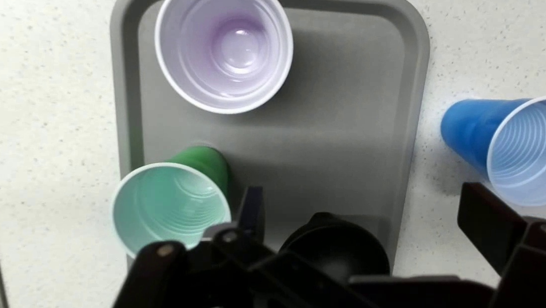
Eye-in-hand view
depth of pixel (326,30)
[1] 0.359m [2] 1.407m [3] 0.711m
Answer: 1
Looking at this photo, is pixel (237,232) or the grey tray at (342,126) farther from where the picture was taken?
[1] the grey tray at (342,126) [2] pixel (237,232)
Answer: 1
Estimate the distance between the camera and pixel (238,117).
[1] 0.384m [2] 0.213m
Answer: 1
Straight-line distance, pixel (326,30) to the grey tray at (342,126)?
[1] 0.099m [2] 0.184m
Answer: 1
Find out if pixel (411,239) is farther than 0.28m from the camera
[1] No [2] Yes
Answer: 2
